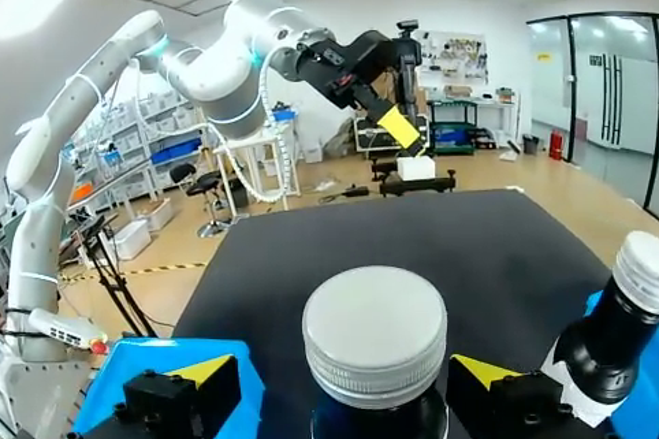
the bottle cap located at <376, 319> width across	3.6 centimetres
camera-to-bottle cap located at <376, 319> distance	7.3 centimetres
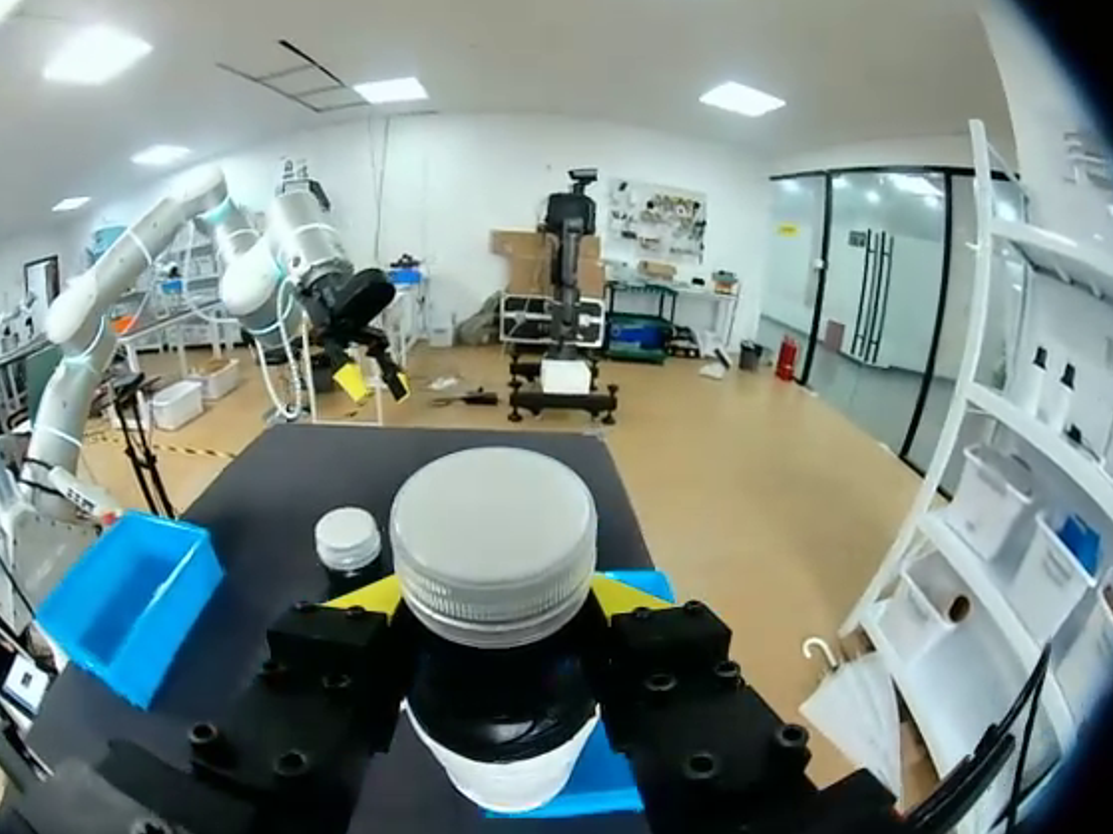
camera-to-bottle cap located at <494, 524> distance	7.9 centimetres
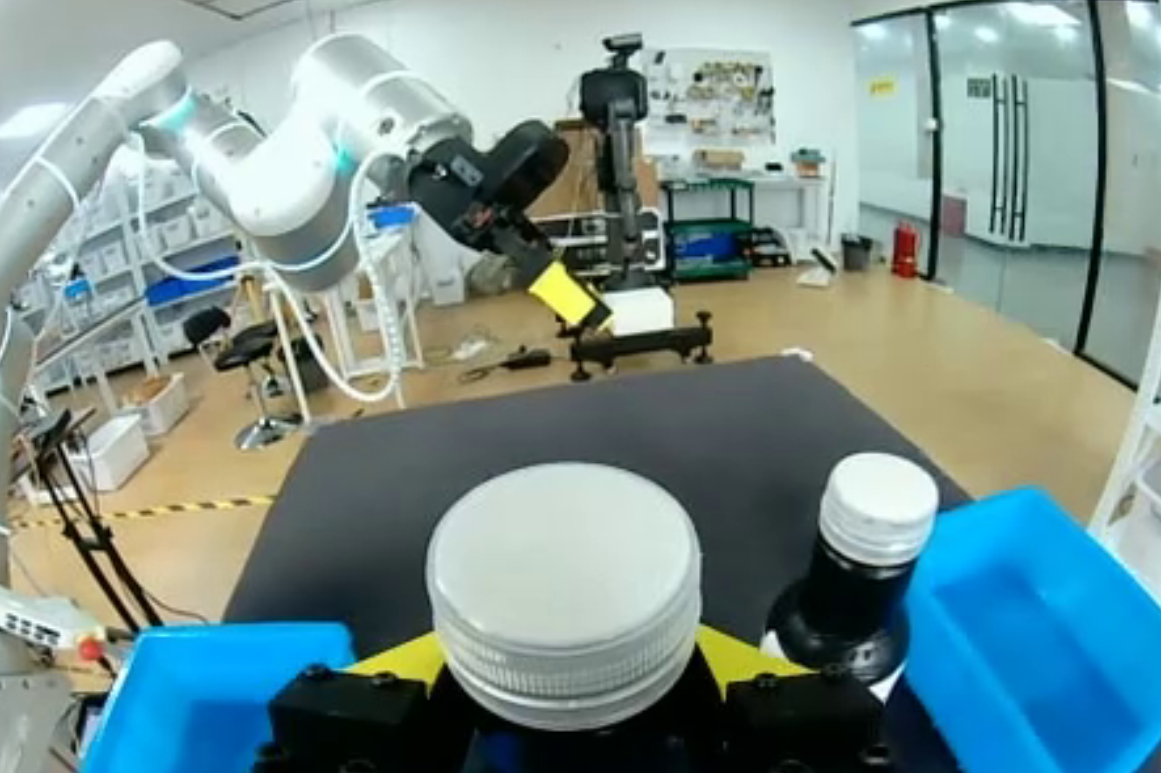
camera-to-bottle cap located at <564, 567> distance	7.8 centimetres
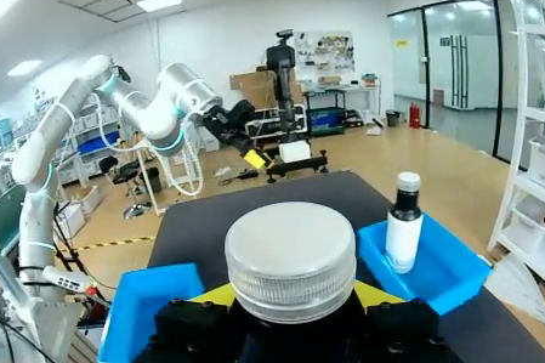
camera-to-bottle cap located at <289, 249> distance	7.9 centimetres
